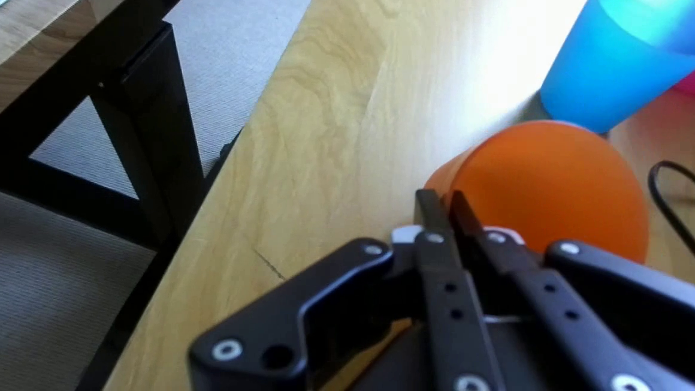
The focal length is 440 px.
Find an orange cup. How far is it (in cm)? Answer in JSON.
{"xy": [561, 190], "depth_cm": 18.6}
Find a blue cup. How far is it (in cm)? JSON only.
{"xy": [624, 62], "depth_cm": 24.3}
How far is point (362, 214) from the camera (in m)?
0.24
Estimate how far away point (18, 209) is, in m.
0.96
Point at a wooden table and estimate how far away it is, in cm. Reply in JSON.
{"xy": [323, 151], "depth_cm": 25.9}
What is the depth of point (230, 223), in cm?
22.5
